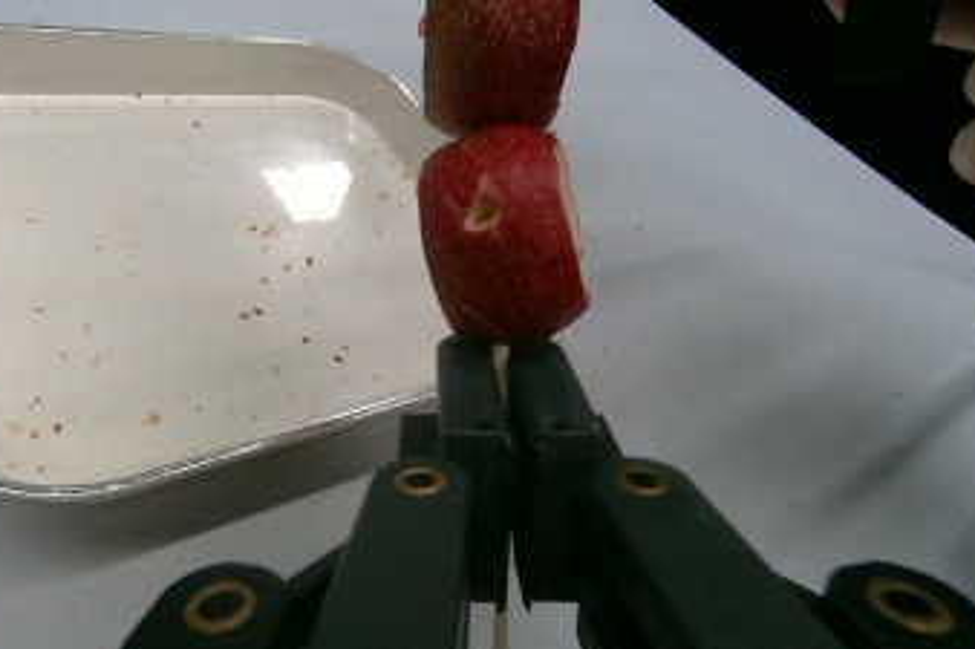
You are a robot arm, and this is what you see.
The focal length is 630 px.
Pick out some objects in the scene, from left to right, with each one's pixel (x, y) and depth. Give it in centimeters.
red strawberry: [486, 62], 10.1 cm
red strawberry: [497, 209], 9.7 cm

